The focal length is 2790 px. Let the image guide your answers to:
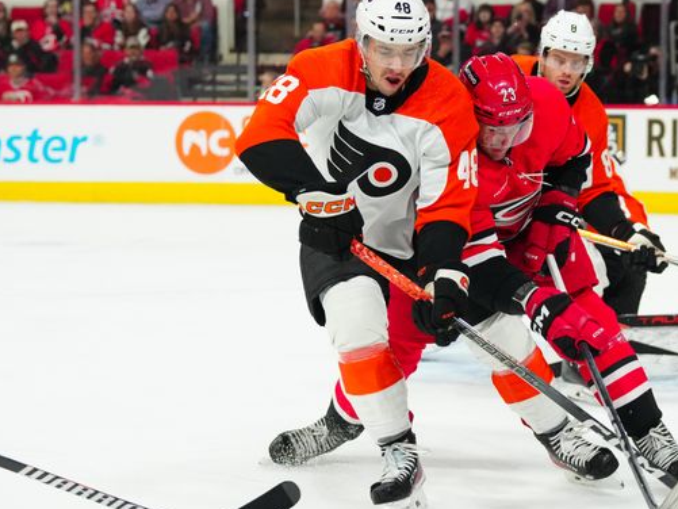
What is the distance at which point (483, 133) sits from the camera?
5.98m

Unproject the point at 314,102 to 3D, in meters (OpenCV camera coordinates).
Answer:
(-0.05, -0.31, 5.73)

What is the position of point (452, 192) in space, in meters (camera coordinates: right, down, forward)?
(0.23, -0.12, 5.61)

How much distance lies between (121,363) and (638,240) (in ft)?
7.16

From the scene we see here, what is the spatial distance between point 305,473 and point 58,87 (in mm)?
13597

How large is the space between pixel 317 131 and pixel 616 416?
93cm

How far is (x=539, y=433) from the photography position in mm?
6174

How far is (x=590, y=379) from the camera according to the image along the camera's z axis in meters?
6.69

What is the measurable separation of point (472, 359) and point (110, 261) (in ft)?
16.1

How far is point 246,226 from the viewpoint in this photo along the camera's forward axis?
1680cm

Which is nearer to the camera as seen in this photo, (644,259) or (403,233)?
(403,233)

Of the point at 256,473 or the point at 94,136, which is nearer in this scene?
the point at 256,473

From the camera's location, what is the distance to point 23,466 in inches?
197

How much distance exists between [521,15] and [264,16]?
1.95 metres

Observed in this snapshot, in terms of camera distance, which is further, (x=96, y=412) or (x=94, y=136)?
(x=94, y=136)

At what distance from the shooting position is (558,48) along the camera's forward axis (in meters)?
7.31

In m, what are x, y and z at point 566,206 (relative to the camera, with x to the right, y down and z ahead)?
(0.53, -0.11, 6.52)

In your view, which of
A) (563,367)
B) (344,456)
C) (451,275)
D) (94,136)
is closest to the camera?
(451,275)

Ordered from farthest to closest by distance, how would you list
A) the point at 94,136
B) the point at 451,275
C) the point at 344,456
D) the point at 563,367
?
the point at 94,136, the point at 563,367, the point at 344,456, the point at 451,275

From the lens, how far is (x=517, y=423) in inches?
289

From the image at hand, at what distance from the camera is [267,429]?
719 centimetres

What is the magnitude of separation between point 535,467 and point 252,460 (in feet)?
2.19

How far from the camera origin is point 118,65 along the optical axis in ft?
63.9
